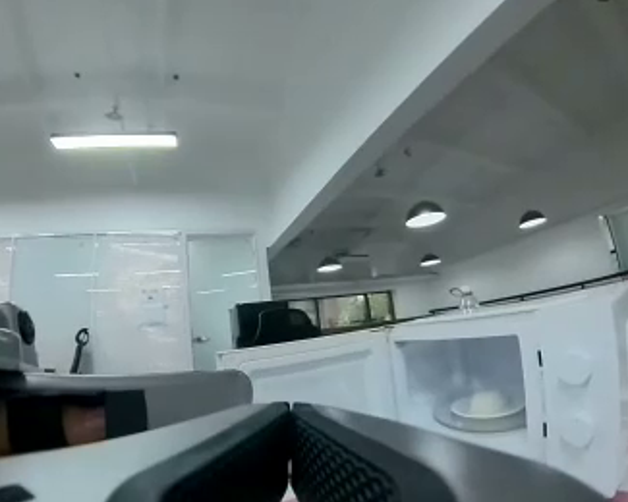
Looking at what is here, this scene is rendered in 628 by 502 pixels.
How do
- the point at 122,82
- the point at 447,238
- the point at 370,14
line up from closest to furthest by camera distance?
the point at 370,14 < the point at 122,82 < the point at 447,238

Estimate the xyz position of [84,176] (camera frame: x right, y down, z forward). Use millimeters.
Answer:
(-3082, -1053, 3249)

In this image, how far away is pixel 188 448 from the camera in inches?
2.50

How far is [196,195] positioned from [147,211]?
67.9 cm

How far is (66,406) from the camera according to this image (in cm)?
7.0

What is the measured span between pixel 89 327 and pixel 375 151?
3.592 metres

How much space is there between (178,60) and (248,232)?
86.93 inches

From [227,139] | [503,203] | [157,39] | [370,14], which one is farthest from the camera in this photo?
[503,203]

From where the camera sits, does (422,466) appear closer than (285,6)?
Yes

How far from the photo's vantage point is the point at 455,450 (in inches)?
2.57

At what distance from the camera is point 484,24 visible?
999mm

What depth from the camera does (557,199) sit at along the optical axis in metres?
4.029

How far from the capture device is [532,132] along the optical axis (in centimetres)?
336.4

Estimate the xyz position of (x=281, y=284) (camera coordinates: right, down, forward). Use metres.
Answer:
(-0.612, 0.632, 5.389)

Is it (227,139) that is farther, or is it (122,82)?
(227,139)

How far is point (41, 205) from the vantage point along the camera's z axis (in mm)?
2946

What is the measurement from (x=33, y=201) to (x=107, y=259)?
1.398 meters

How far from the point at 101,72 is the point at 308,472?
3.668 m

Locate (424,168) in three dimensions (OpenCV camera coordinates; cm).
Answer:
(160.5, -120.2, 409.0)

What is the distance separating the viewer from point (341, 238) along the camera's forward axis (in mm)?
5835

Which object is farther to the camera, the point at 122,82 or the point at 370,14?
the point at 122,82

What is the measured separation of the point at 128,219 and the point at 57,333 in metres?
1.689

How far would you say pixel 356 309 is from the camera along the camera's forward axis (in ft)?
18.917
